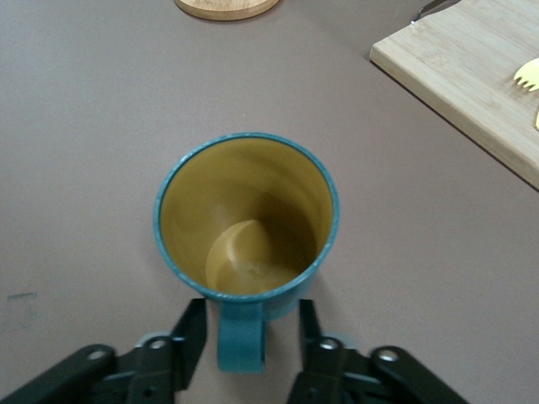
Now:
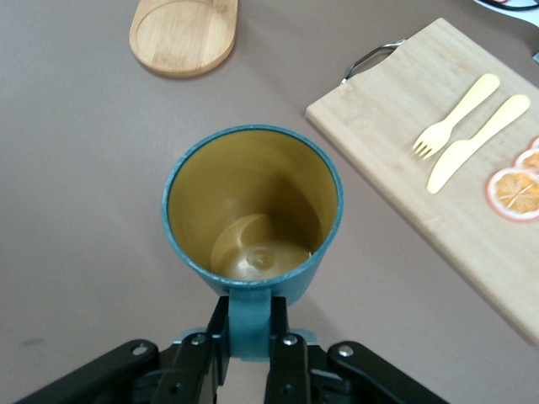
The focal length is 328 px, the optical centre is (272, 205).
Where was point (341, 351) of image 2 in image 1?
on the gripper
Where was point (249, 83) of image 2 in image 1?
[302, 27]
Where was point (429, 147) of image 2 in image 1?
[530, 83]
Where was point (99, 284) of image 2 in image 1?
[116, 228]
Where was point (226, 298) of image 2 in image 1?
on the gripper
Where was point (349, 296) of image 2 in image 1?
[446, 254]
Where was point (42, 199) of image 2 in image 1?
[56, 134]
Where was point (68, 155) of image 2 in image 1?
[92, 90]
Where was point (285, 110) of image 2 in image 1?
[346, 52]
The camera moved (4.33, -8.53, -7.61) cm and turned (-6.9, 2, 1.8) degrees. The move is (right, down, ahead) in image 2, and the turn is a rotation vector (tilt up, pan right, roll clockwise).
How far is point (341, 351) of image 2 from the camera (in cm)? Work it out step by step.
Same point in image 1: it moves with the camera, so can't triangulate
Estimated depth ~ 11.0 cm
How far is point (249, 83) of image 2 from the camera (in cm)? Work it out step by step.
Same point in image 1: (302, 27)
Lens distortion: small
Without the rotation = (302, 27) rotated by (6.9, -2, -1.8) degrees = (286, -28)
Disparity in y = -28 - 83 = -111 px
Pixels from centre = -28 - 205 = -233 px
Depth = (focal length * move down - pixels from centre * move ahead) / disparity = (328 * (-8.53) - (-233) * (-7.61)) / (-111) = (-2797.84 - 1773.13) / (-111) = -4570.97 / (-111) = 41.2 cm
